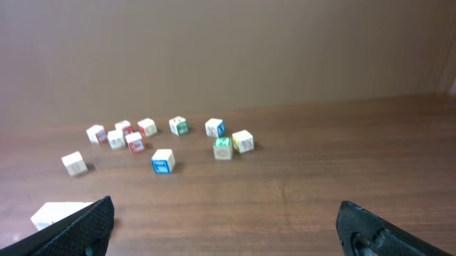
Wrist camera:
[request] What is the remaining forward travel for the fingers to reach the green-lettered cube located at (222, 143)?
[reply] 30.4 cm
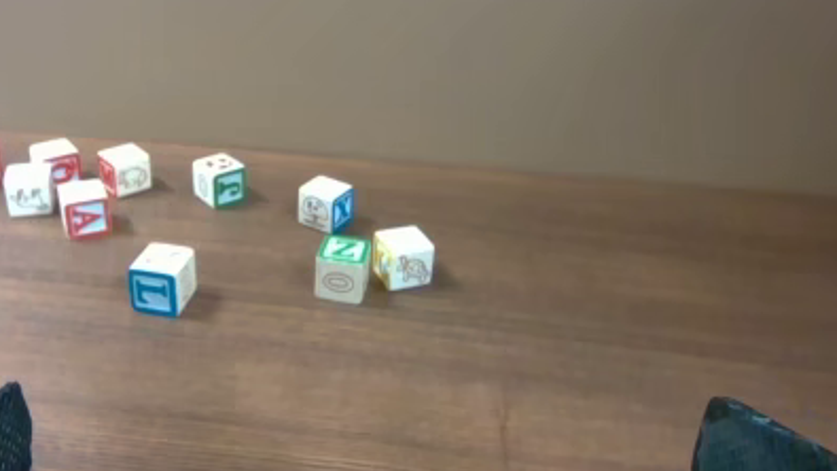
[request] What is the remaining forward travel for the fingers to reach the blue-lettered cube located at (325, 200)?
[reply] 38.1 cm
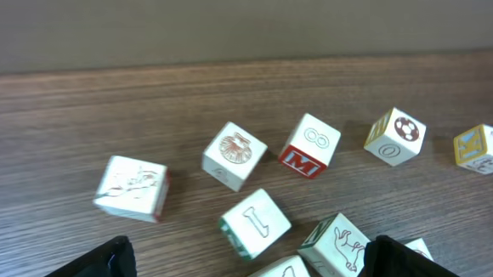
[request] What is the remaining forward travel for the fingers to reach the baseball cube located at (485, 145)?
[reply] 14.1 cm
